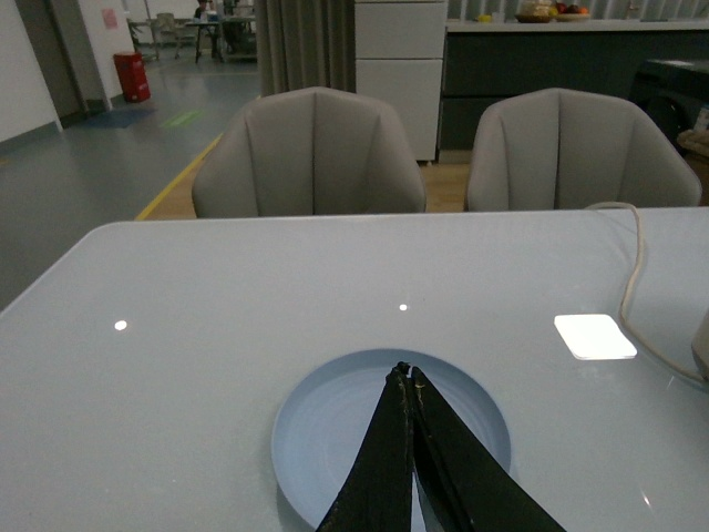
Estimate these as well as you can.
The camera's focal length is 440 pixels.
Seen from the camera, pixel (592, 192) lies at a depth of 94.4 cm.
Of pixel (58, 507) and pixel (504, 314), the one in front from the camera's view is pixel (58, 507).
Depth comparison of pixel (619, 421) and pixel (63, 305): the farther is pixel (63, 305).
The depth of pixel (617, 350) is 48.4 cm.
